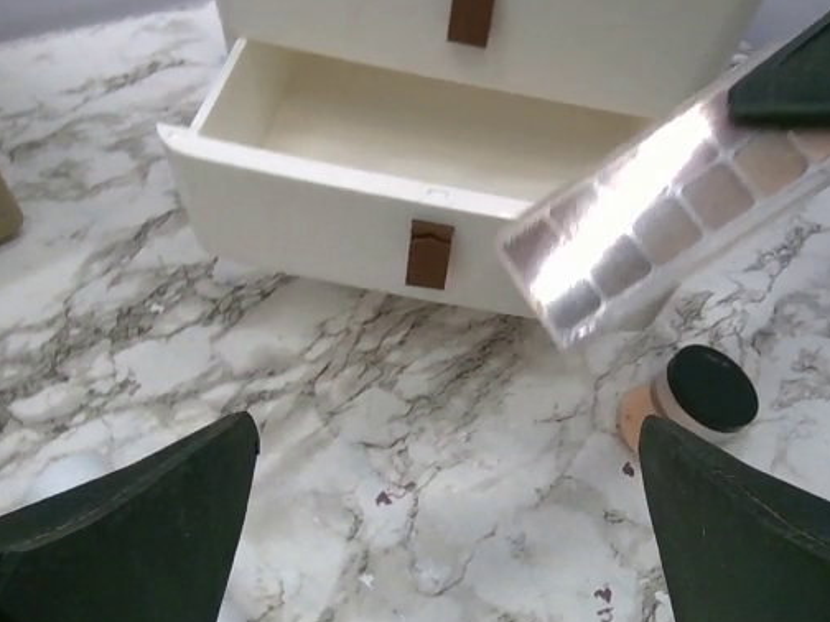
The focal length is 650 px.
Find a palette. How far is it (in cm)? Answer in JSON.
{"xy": [600, 254], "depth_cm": 22.1}
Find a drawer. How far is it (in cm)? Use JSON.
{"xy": [312, 163], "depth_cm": 29.9}
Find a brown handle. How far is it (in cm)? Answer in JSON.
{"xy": [428, 237], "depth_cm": 31.0}
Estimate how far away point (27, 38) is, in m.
0.54
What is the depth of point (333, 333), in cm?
42.9
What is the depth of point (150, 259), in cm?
43.9
